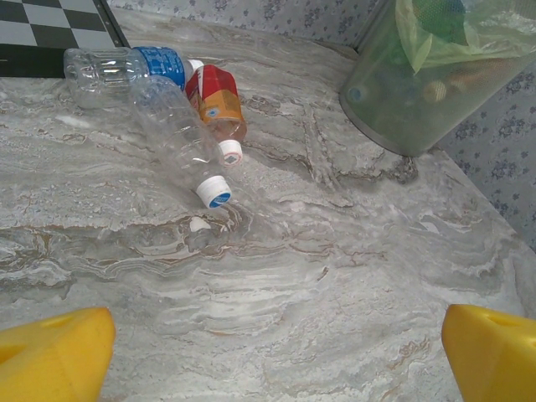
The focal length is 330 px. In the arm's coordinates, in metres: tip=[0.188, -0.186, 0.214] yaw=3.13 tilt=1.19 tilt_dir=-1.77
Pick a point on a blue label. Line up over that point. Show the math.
Blue label: at (164, 62)
Where the gripper would land: below the image
Offset right in the image ≈ -0.082 m
Offset up in the image ≈ 0.339 m
Image right, in the arm's axes = (cos(yaw), sin(yaw)) = (cos(3.13), sin(3.13)) = (-1.000, 0.012)
Image up, in the arm's axes = (-sin(yaw), cos(yaw)) = (-0.012, -1.000)
Move = offset right · image right + offset up · image up = -0.082 · (-1.000, 0.012) + 0.339 · (-0.012, -1.000) = (0.078, -0.340) m
Target = tip + move = (0.188, -0.186) + (0.078, -0.340) = (0.266, -0.526) m
Length of the move = √(0.078² + (-0.340)²) = 0.349 m
Already lined up (within 0.02 m)? 0.349 ≥ 0.02, so no
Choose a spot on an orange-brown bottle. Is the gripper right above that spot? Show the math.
Orange-brown bottle: at (211, 91)
Where the gripper would land: below the image
Offset right in the image ≈ -0.022 m
Offset up in the image ≈ 0.320 m
Image right, in the arm's axes = (cos(yaw), sin(yaw)) = (cos(3.13), sin(3.13)) = (-1.000, 0.012)
Image up, in the arm's axes = (-sin(yaw), cos(yaw)) = (-0.012, -1.000)
Move = offset right · image right + offset up · image up = -0.022 · (-1.000, 0.012) + 0.320 · (-0.012, -1.000) = (0.018, -0.320) m
Target = tip + move = (0.188, -0.186) + (0.018, -0.320) = (0.206, -0.506) m
Length of the move = √(0.018² + (-0.320)²) = 0.321 m
Lined up (within 0.02 m)? 0.321 ≥ 0.02, so no
